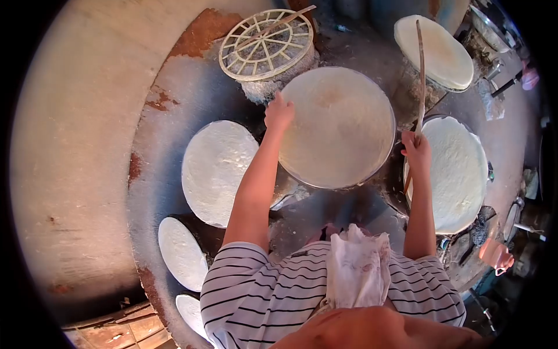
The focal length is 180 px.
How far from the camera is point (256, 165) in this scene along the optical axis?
39.3 cm

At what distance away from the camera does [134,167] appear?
2.120ft

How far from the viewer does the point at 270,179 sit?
401 millimetres

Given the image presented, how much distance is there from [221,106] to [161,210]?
71.3cm

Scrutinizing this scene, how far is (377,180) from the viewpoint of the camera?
0.813m

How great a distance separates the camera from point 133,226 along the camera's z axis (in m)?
0.650

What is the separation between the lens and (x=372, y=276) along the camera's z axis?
0.573ft

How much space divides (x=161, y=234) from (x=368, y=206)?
4.361ft

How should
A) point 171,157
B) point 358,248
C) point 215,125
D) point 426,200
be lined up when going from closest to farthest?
point 358,248 → point 426,200 → point 215,125 → point 171,157

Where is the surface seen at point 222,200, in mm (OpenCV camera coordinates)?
(-200, 105, 572)

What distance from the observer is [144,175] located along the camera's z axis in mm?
712

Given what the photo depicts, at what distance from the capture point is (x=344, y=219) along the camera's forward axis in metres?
1.229

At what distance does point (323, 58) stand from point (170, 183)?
1.556 m

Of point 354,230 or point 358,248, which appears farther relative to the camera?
point 354,230

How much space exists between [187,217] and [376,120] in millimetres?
808

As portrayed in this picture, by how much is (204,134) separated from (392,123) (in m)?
0.631

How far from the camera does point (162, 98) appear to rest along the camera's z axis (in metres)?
0.669

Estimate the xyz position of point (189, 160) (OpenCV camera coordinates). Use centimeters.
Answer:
(-36.2, -3.2, 63.5)

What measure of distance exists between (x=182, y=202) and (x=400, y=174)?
1.081 metres

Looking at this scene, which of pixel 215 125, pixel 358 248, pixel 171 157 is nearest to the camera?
pixel 358 248

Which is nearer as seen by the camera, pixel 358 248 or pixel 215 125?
pixel 358 248

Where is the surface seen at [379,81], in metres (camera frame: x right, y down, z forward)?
(0.832, -0.751, 1.233)
